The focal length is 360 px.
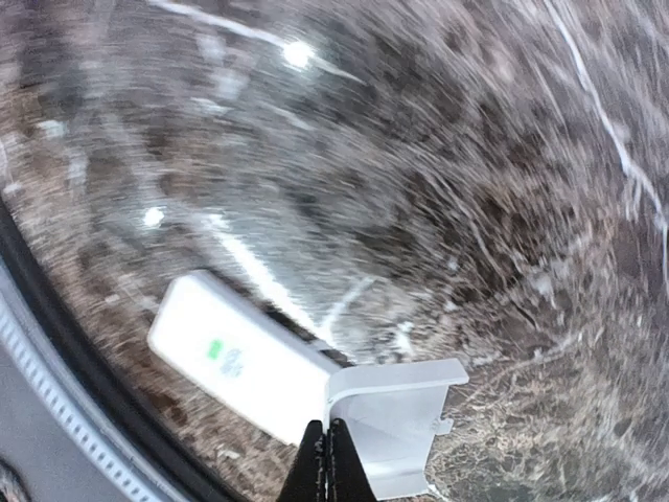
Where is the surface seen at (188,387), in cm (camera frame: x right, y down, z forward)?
(-8.8, 8.8, 20.9)

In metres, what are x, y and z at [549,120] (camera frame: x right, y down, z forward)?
(0.112, -0.066, 0.147)

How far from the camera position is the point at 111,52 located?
181mm

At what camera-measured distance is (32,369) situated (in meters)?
0.24

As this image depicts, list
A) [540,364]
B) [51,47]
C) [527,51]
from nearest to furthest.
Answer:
[527,51] → [540,364] → [51,47]

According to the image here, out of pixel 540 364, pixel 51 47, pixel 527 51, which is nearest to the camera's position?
pixel 527 51

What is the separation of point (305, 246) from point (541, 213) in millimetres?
121

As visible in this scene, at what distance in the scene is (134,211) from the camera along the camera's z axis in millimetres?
195

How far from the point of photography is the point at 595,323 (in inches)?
6.23

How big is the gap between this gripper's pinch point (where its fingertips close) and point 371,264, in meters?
0.10

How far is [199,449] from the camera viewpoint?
219 mm

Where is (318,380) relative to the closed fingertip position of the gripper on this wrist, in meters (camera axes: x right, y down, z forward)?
(-0.004, 0.013, 0.079)

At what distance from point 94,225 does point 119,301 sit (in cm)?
5.3

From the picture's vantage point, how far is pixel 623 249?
149 mm

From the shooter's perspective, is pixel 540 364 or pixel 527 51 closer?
pixel 527 51

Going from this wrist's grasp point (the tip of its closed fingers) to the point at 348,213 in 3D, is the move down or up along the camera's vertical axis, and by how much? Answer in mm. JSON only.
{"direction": "up", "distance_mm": 70}

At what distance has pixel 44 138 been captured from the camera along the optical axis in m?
0.20

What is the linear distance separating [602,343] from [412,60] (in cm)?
18.7

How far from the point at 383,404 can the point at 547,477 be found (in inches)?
7.57

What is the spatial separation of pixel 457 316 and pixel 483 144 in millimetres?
86

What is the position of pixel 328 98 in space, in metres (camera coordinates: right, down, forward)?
(0.002, -0.075, 0.165)

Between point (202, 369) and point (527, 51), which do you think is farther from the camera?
point (202, 369)

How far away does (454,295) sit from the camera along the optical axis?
171 mm

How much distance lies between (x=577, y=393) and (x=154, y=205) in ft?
0.90

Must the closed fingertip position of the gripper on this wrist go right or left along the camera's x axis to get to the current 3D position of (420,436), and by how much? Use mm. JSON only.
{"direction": "right", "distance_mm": 31}

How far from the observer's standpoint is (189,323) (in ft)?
0.59
